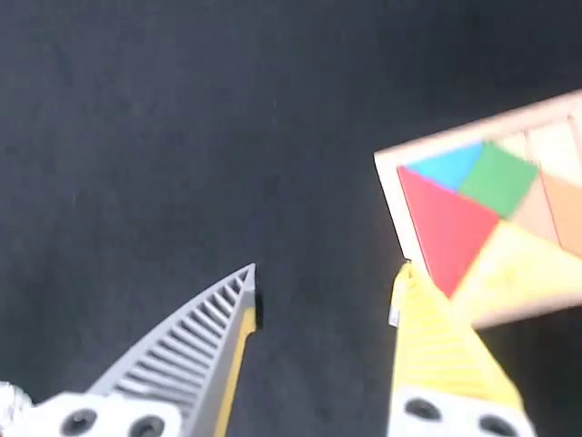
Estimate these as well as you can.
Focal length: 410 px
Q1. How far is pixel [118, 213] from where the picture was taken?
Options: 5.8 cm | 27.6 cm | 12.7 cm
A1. 27.6 cm

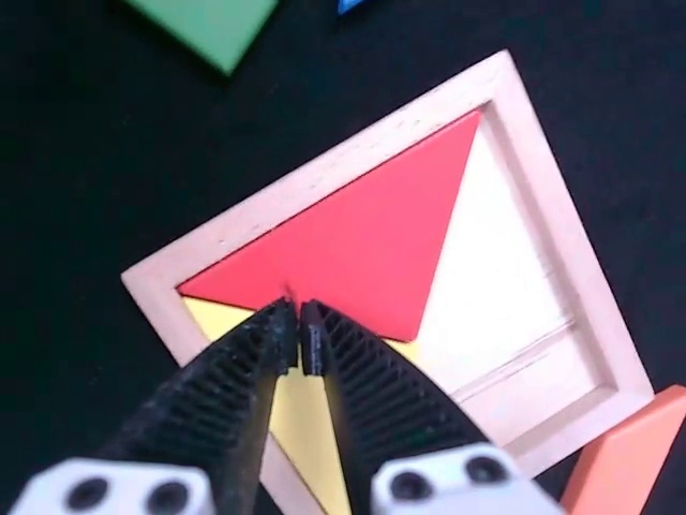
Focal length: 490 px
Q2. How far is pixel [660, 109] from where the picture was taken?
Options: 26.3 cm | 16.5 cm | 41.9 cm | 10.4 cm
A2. 16.5 cm

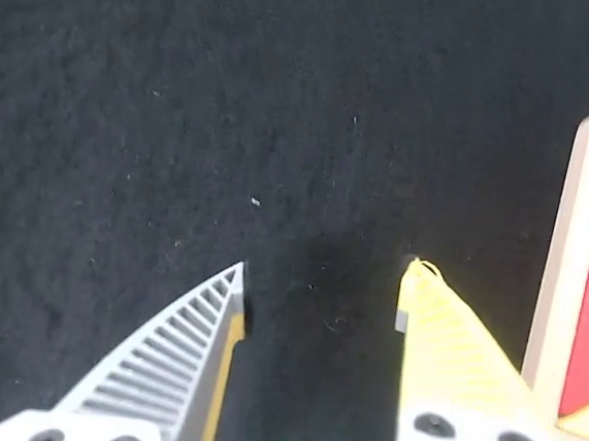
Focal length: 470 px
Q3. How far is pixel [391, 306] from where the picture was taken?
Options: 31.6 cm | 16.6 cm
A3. 16.6 cm

